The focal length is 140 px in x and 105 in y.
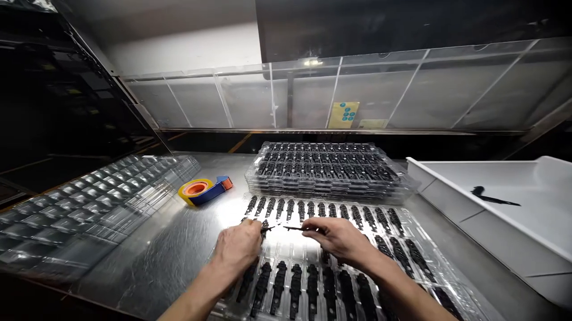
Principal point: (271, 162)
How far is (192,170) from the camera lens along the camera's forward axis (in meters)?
0.609

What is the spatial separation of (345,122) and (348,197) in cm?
38.5

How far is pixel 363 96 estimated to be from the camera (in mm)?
491

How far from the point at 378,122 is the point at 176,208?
89.6 cm

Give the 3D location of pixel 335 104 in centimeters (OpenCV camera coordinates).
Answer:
(23.6, -28.5, 52.1)

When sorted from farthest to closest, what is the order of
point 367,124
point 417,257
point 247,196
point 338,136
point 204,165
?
point 338,136
point 204,165
point 367,124
point 247,196
point 417,257

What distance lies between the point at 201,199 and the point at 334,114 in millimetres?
631

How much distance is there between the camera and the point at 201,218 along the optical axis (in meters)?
0.426

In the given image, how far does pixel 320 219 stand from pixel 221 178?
37.5cm

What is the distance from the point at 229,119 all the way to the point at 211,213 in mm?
521

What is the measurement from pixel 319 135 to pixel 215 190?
31.51 inches

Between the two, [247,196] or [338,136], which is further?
[338,136]

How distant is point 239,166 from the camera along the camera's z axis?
2.147 feet

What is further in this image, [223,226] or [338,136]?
[338,136]

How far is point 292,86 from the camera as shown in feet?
1.671

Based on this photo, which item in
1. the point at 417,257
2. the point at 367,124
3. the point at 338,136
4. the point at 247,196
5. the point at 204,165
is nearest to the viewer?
the point at 417,257

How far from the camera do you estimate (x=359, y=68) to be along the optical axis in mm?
425

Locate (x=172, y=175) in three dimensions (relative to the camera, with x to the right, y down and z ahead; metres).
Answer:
(-0.370, 0.069, 0.523)

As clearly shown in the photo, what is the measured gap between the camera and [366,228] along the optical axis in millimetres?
361

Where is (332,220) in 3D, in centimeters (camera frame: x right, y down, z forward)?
(10.8, 13.8, 24.9)

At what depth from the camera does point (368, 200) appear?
437 millimetres

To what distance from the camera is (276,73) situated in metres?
0.481
